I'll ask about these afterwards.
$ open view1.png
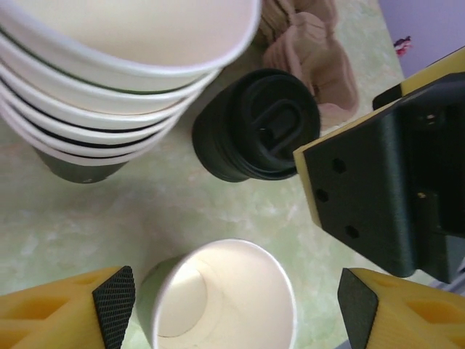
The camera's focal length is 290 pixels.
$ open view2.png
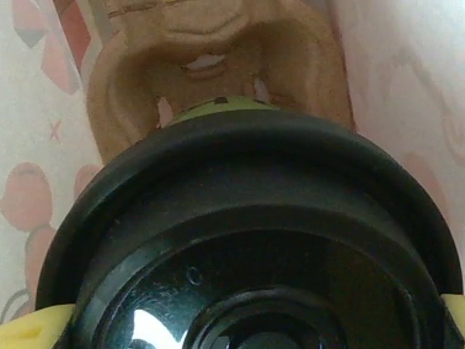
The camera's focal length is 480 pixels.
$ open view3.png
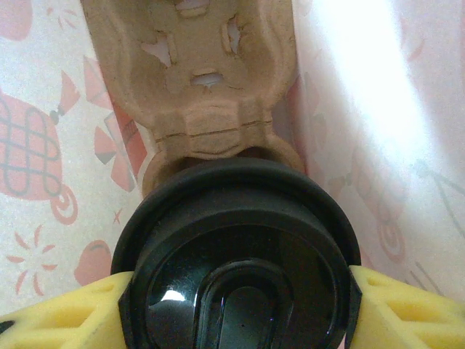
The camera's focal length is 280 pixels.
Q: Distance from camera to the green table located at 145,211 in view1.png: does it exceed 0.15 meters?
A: yes
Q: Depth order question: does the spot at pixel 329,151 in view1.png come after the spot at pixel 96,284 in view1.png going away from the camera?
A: yes
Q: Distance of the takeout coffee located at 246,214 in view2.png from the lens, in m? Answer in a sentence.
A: The distance between the camera and the takeout coffee located at 246,214 in view2.png comes out to 0.075 meters.
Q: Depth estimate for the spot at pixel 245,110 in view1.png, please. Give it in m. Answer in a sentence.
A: The spot at pixel 245,110 in view1.png appears at a camera distance of 0.203 meters.
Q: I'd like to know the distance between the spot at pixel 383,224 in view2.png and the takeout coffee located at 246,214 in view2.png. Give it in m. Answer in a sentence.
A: distance from the spot at pixel 383,224 in view2.png to the takeout coffee located at 246,214 in view2.png is roughly 0.025 meters
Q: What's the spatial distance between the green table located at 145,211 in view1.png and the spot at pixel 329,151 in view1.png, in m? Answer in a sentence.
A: Measured in 3D, the distance from the green table located at 145,211 in view1.png to the spot at pixel 329,151 in view1.png is 0.193 meters.
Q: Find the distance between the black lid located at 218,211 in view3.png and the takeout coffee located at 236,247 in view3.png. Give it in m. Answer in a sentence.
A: Measured point to point, the black lid located at 218,211 in view3.png and the takeout coffee located at 236,247 in view3.png are 0.012 meters apart.
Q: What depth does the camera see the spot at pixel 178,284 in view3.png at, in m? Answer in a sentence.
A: The z-distance from the camera to the spot at pixel 178,284 in view3.png is 0.080 meters.
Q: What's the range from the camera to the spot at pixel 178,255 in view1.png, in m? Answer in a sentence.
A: The z-distance from the camera to the spot at pixel 178,255 in view1.png is 0.258 meters.
